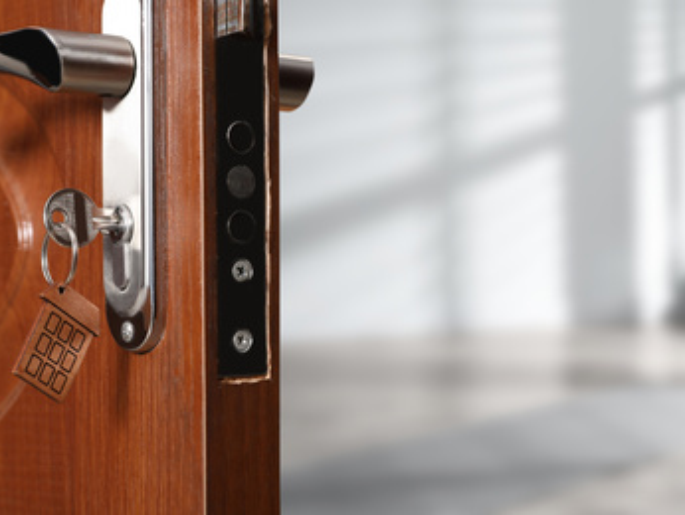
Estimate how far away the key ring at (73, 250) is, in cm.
46.5
